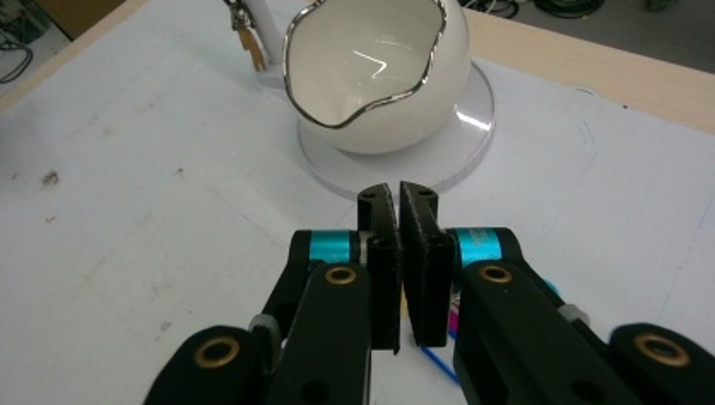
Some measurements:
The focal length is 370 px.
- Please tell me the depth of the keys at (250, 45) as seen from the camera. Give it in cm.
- Approximately 33.6 cm.
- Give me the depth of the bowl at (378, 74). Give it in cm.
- Approximately 31.7 cm.
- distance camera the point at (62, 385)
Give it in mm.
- Approximately 271 mm.
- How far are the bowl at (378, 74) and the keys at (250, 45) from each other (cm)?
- Approximately 12.2 cm.
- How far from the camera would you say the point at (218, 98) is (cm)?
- Approximately 39.0 cm.
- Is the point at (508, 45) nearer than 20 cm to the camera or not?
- No.
